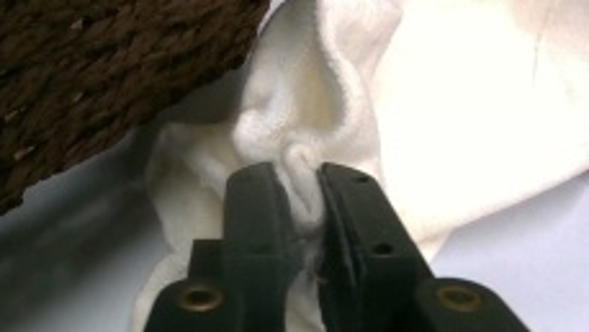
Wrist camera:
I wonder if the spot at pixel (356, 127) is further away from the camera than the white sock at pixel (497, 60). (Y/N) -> N
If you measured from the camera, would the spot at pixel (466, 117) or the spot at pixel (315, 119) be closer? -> spot at pixel (315, 119)
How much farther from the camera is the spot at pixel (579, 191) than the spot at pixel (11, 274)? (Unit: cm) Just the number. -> 7.0
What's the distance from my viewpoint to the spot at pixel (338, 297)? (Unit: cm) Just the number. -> 8.4
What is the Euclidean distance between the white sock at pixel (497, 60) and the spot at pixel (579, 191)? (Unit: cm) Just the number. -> 5.9
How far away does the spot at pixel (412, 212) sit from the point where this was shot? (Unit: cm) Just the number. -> 14.3
